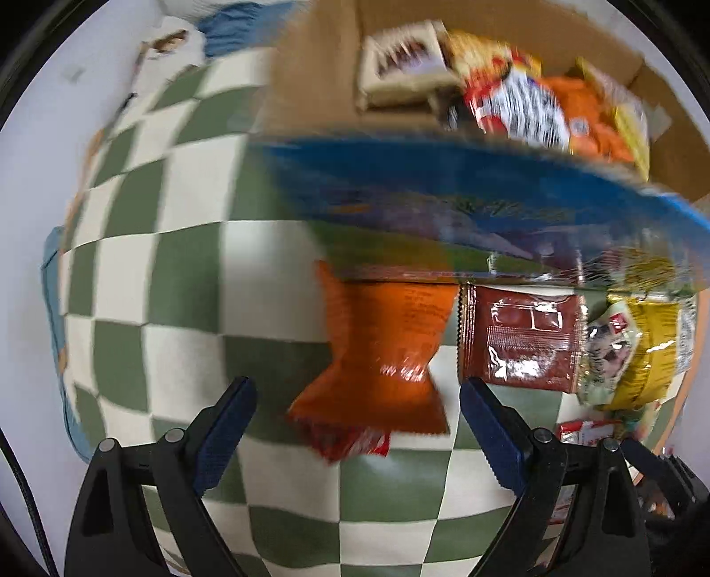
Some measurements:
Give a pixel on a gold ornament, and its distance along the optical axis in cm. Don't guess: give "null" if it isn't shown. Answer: null
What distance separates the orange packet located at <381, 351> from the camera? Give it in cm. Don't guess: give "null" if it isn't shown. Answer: roughly 14 cm
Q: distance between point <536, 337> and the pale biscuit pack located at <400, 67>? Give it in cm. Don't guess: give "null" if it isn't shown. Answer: roughly 20 cm
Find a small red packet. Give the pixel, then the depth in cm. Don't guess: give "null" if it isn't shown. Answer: <350, 441>, 13 cm
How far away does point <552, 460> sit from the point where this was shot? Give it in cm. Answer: roughly 5 cm
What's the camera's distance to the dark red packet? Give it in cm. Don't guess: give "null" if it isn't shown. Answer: roughly 14 cm
